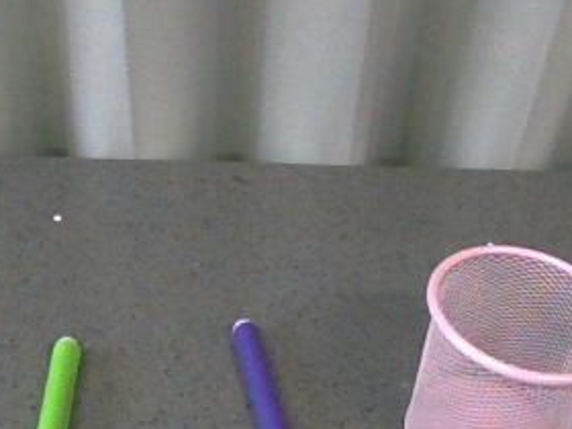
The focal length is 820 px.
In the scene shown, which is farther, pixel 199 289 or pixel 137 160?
pixel 137 160

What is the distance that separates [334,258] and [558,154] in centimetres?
26.1

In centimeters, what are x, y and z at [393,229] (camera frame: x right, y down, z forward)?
(7.7, 1.0, 60.0)

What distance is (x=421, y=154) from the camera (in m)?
0.698

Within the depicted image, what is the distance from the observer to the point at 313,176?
25.64 inches

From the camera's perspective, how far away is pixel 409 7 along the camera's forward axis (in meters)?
0.617

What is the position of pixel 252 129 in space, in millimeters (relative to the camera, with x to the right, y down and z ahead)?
(-28, -71, 672)

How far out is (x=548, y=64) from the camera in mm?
618

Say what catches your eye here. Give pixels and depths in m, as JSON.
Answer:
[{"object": "cup", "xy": [511, 372], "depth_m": 0.355}, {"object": "purple pen", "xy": [272, 421], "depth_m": 0.430}]

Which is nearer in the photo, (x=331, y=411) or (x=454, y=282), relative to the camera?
(x=454, y=282)

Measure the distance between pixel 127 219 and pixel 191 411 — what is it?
183 mm

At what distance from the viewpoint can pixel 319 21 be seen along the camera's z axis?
23.32 inches

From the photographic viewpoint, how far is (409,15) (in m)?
0.621

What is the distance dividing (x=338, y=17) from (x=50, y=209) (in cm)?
25.2

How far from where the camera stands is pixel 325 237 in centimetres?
58.4

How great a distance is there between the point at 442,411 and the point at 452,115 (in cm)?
32.3

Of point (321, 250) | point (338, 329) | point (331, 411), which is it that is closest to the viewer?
point (331, 411)

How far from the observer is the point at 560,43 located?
61.2 centimetres
